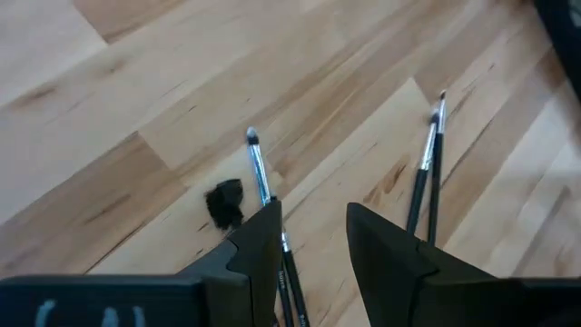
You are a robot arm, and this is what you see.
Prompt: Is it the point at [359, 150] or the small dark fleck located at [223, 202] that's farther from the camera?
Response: The point at [359, 150], it's more distant.

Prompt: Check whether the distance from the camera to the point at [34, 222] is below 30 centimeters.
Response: yes

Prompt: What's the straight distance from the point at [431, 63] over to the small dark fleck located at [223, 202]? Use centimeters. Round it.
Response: About 21 centimeters apart.

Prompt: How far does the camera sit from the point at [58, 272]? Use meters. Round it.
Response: That's 0.15 meters.

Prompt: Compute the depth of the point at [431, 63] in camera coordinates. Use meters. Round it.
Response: It's roughly 0.26 meters from the lens.

